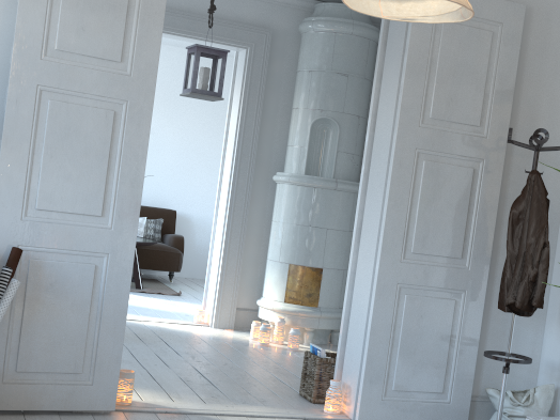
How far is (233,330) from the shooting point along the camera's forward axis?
784cm

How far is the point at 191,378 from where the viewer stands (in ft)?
18.5

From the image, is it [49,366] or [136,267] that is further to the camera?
[136,267]

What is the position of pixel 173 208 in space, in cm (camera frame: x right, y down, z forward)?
(-131, -1, 1179)

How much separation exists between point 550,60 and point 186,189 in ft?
23.3

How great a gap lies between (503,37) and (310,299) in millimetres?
3066

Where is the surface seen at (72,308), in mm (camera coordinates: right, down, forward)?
(-957, 455, 4405)

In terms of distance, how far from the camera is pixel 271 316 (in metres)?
7.58

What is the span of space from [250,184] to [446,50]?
316 cm

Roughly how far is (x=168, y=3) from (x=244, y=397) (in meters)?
3.63

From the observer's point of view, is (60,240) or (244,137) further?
(244,137)

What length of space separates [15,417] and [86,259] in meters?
0.77

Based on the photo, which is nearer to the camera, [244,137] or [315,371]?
[315,371]

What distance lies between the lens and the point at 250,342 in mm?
7308

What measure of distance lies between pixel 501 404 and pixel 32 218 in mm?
2554

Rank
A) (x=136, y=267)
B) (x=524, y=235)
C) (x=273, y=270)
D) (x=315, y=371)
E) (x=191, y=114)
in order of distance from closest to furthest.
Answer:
(x=524, y=235) < (x=315, y=371) < (x=273, y=270) < (x=136, y=267) < (x=191, y=114)

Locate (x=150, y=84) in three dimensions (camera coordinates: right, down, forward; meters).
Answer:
(-0.61, -0.59, 4.50)

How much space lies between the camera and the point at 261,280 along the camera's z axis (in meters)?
8.02

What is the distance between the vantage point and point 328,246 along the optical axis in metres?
7.51

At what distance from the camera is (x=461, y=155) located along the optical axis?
199 inches

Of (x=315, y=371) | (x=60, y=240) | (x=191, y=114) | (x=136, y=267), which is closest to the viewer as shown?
(x=60, y=240)

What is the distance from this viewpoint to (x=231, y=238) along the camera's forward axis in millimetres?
7853

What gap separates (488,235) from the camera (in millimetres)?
5131
